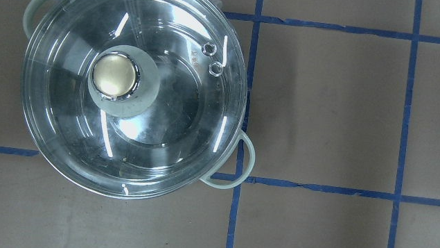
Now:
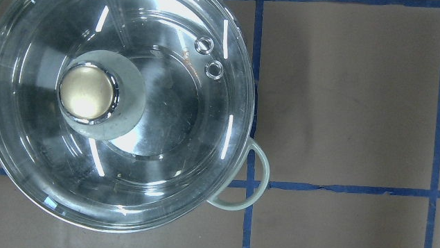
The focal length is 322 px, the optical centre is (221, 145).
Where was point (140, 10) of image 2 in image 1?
[157, 20]
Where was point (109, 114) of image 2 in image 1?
[129, 95]
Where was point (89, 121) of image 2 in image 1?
[112, 98]
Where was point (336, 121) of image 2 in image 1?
[316, 128]
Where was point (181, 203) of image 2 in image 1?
[179, 178]
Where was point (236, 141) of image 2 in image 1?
[229, 128]
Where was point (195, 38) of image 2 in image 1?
[199, 47]
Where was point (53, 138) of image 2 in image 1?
[70, 118]
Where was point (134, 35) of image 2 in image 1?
[148, 41]
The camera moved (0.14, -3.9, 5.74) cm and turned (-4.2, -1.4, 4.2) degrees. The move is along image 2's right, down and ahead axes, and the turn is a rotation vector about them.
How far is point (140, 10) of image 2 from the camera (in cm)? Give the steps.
Same point in image 1: (157, 20)
Lens distortion: small
Without the rotation = (157, 20) rotated by (4.2, 1.4, -4.2) degrees = (153, -2)
Parallax in x = 153 − 140 = 13 px
Pixels from centre = 153 − 221 = -68 px
Depth = (focal length × move right − pixels from centre × move ahead) / parallax = (322 × 0.14 − (-68) × 5.74) / 13 = (45.08 − (-390.32)) / 13 = 435.4 / 13 = 33.5 cm
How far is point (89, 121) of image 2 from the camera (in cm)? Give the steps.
Same point in image 1: (112, 98)
Lens distortion: small
Without the rotation = (112, 98) rotated by (4.2, 1.4, -4.2) degrees = (115, 82)
Parallax in y = 82 − 121 = -39 px
Pixels from centre = 82 − 145 = -63 px
Depth = (focal length × move down − pixels from centre × move ahead) / parallax = (322 × (-3.9) − (-63) × 5.74) / (-39) = (-1255.8 − (-361.62)) / (-39) = -894.18 / (-39) = 22.9 cm
